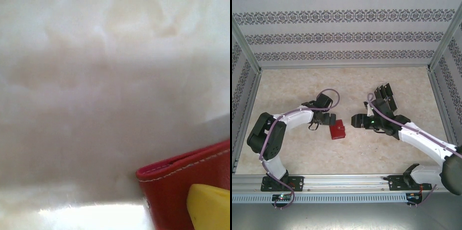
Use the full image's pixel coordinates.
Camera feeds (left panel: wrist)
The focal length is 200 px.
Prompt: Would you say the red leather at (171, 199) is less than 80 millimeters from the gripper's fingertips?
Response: Yep.

